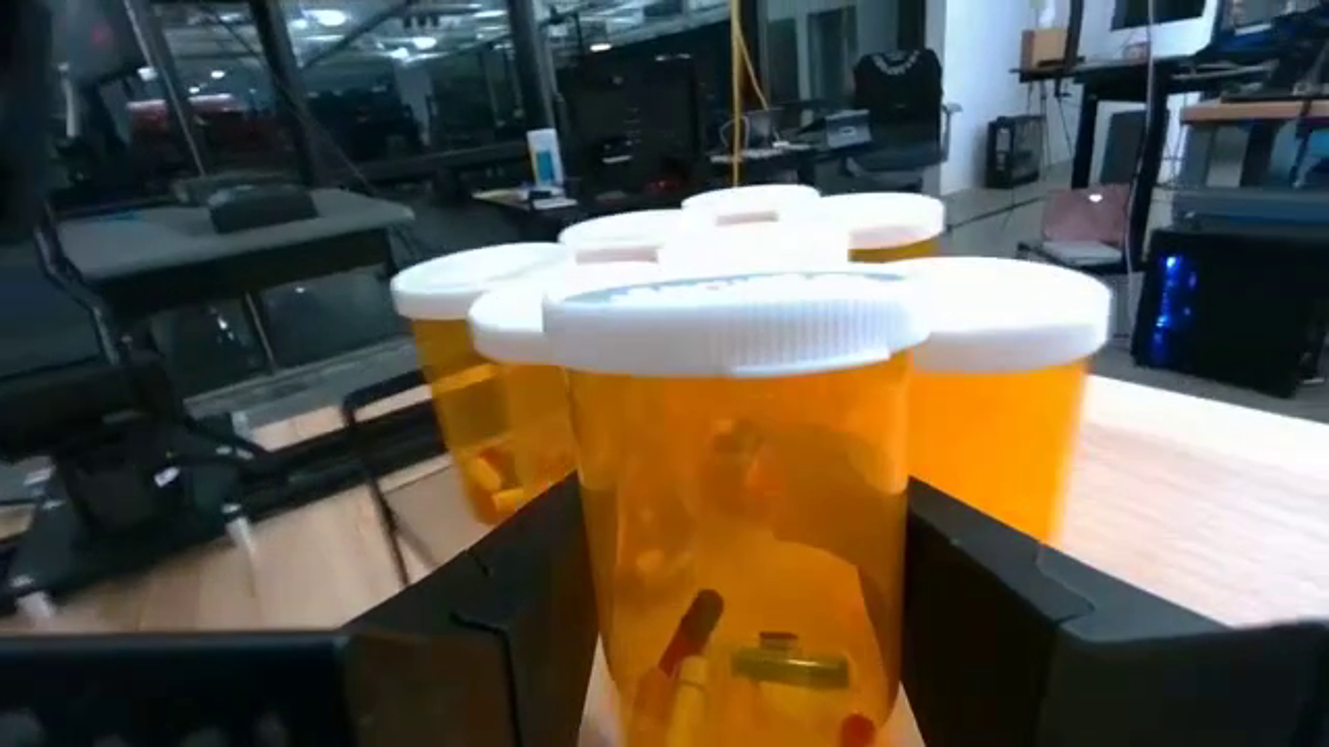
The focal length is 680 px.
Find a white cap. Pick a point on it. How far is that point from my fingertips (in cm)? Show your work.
Where the fingertips would meet: at (743, 488), depth ≈ 10.9 cm
White cap: at (441, 287), depth ≈ 15.4 cm
Forward = object depth - fingertip depth = 15.4 - 10.9 = 4.5 cm
Right of the fingertips ≈ -6.5 cm
Down from the fingertips ≈ -3.8 cm
Straight-line distance = √(forward² + right² + down²) = √(4.5² + (-6.5)² + (-3.8)²) = 8.8 cm
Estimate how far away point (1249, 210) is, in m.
2.083
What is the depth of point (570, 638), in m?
0.078
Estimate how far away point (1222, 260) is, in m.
2.083
